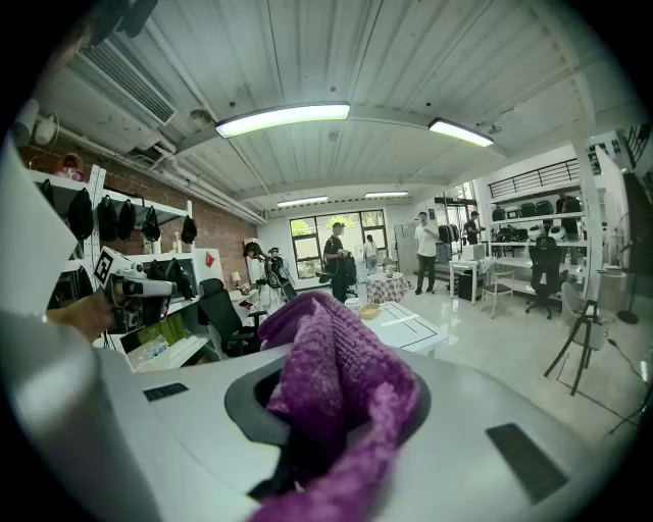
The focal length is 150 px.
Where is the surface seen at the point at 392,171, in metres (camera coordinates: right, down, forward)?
(1.609, -2.290, 3.339)

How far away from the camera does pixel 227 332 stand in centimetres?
143.9

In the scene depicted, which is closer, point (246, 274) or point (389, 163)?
point (389, 163)

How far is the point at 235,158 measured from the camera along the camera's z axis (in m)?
2.04

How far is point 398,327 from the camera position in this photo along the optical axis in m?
0.83

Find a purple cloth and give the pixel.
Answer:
(342,368)

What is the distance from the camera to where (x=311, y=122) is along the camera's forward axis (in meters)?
1.64

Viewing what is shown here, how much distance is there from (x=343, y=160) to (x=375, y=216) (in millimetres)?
3503

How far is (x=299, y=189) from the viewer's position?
11.225 feet

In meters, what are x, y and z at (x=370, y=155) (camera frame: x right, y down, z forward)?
(0.855, -2.138, 2.618)

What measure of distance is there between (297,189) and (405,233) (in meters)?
4.16

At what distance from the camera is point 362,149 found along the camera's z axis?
7.863 feet

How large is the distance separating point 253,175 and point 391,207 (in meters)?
5.07

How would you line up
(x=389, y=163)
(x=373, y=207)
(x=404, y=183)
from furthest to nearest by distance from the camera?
(x=373, y=207) → (x=404, y=183) → (x=389, y=163)

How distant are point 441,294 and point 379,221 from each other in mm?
3727

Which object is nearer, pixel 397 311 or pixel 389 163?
pixel 397 311

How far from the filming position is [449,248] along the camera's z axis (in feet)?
18.14

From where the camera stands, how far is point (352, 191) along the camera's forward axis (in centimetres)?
454.4
